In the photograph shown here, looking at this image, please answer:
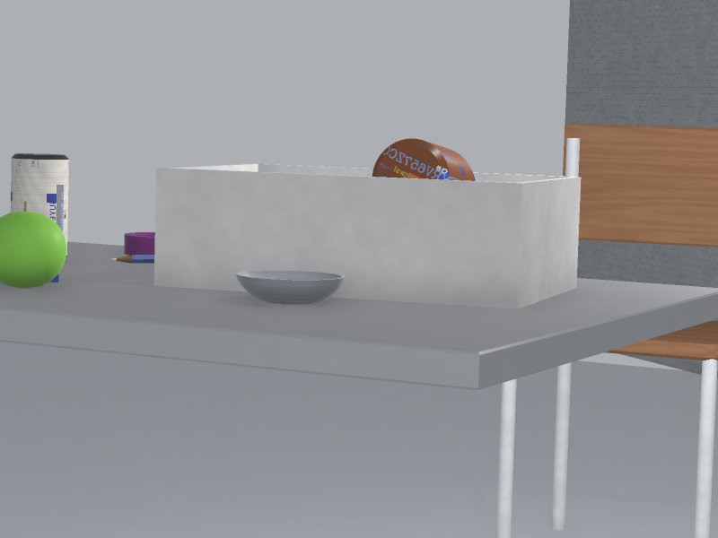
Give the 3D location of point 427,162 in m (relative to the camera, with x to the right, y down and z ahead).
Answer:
(0.069, -0.108, 1.903)

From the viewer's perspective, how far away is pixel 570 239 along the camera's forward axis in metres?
1.991

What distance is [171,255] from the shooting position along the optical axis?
1.902 meters

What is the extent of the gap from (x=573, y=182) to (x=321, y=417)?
131.92 inches

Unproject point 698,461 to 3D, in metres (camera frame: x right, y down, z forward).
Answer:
(0.620, 0.351, 3.431)

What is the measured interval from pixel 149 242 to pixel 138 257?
0.107 metres

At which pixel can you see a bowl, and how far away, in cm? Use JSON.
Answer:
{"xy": [290, 288], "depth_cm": 174.2}

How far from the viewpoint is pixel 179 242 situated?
189.8 cm

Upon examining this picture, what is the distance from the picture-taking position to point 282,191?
1.859m

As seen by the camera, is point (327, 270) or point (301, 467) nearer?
point (327, 270)

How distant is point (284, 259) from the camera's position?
186.3cm

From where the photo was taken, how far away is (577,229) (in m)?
2.022

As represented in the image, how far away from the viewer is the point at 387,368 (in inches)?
58.74

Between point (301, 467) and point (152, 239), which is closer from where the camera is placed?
point (152, 239)

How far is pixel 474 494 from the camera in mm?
4279

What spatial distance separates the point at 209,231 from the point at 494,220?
0.968 feet

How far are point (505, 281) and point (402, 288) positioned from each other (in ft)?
0.340

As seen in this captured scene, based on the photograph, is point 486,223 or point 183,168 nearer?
point 486,223
